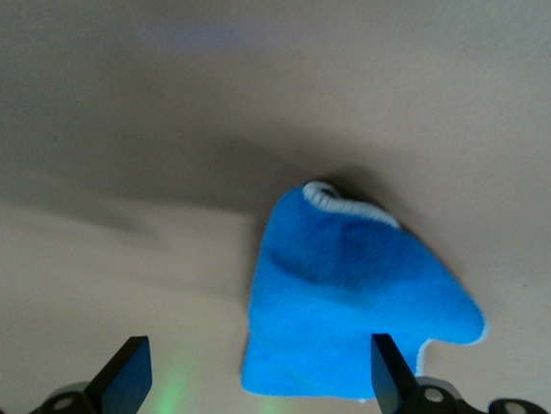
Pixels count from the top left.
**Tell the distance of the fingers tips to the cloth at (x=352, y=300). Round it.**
0.04 metres

